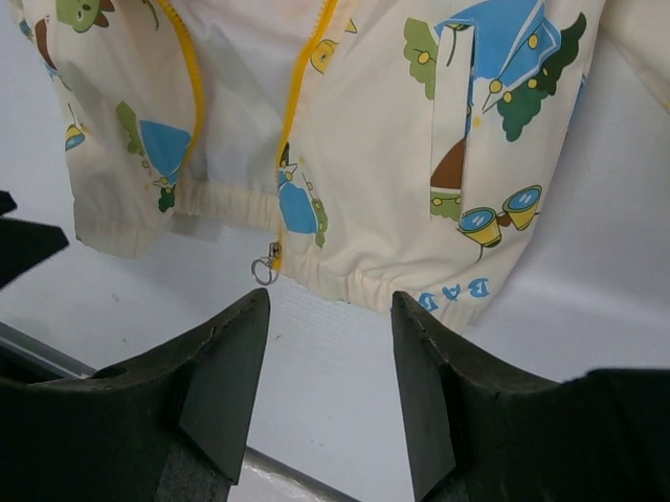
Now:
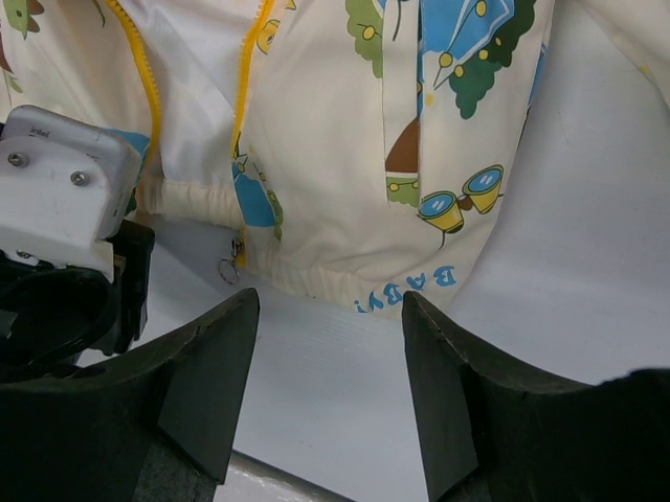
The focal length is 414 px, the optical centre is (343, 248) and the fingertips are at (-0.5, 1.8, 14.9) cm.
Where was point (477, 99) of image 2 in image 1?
[523, 124]
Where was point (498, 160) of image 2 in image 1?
[538, 181]
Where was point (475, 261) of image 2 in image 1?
[508, 275]
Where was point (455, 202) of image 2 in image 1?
[495, 218]
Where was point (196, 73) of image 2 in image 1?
[248, 85]
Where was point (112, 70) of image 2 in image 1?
[164, 71]
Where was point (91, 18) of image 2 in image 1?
[146, 20]
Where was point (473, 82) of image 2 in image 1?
[520, 107]
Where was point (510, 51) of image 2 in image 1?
[555, 81]
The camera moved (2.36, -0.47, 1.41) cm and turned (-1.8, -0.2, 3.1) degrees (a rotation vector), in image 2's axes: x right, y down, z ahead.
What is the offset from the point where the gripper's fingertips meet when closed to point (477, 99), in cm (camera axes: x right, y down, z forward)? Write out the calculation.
In image 1: (523, 124)
Lens distortion: small
Without the rotation = (523, 124) rotated by (1.8, 0.2, -3.1) degrees = (519, 100)
Shift in x = 519 - 477 = 42 px
Pixels from centre = 519 - 343 = 176 px
Depth = (focal length * move right - pixels from centre * move ahead) / shift = (414 * 2.36 - 176 * 1.41) / 42 = (977.04 - 248.16) / 42 = 728.88 / 42 = 17.4 cm
Right of the camera = (x - centre x) * depth / focal length = (477 - 343) * 17.4 / 414 = 5.6 cm
Down from the camera = (y - centre y) * depth / focal length = (99 - 248) * 17.4 / 414 = -6.3 cm
Offset = (right, down, depth) - fingertips = (5.6, -6.3, 17.4) - (-0.5, 1.8, 14.9) = (6.1, -8.1, 2.5) cm
If I closed now, would that point be between the fingertips? no
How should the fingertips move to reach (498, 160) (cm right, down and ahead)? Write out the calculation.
In image 1: (538, 181)
Lens distortion: small
Without the rotation = (538, 181) rotated by (1.8, 0.2, -3.1) degrees = (537, 157)
Shift in x = 537 - 498 = 39 px
Pixels from centre = 537 - 343 = 194 px
Depth = (focal length * move right - pixels from centre * move ahead) / shift = (414 * 2.36 - 194 * 1.41) / 39 = (977.04 - 273.54) / 39 = 703.5 / 39 = 18.0 cm
Right of the camera = (x - centre x) * depth / focal length = (498 - 343) * 18.0 / 414 = 6.7 cm
Down from the camera = (y - centre y) * depth / focal length = (160 - 248) * 18.0 / 414 = -3.8 cm
Offset = (right, down, depth) - fingertips = (6.7, -3.8, 18.0) - (-0.5, 1.8, 14.9) = (7.2, -5.6, 3.1) cm
If I closed now, would that point be between the fingertips? no
